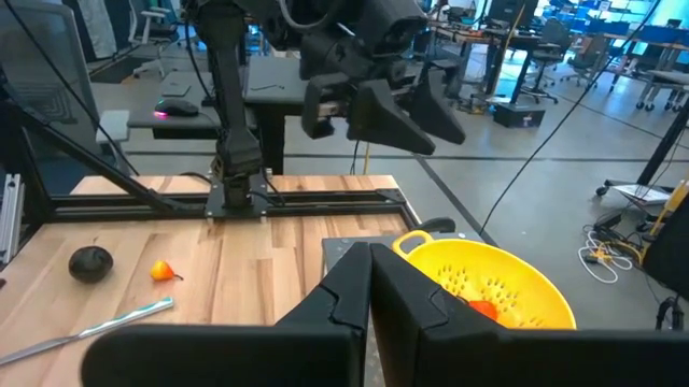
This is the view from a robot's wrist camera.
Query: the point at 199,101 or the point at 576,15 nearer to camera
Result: Weighing the point at 199,101 against the point at 576,15 for camera distance, the nearer is the point at 199,101.
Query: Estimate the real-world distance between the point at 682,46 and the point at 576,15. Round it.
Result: The direct distance between the point at 682,46 and the point at 576,15 works out to 1.39 m.
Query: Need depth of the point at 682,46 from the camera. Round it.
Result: The depth of the point at 682,46 is 4.72 m.
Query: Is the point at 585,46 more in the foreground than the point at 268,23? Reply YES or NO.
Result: NO
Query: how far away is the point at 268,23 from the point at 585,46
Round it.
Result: The vector from the point at 585,46 to the point at 268,23 has a length of 6.40 m.
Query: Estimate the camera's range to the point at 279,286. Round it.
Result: The scene depth at the point at 279,286 is 0.59 m.
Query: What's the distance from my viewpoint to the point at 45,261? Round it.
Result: The photo places the point at 45,261 at a depth of 0.59 m.
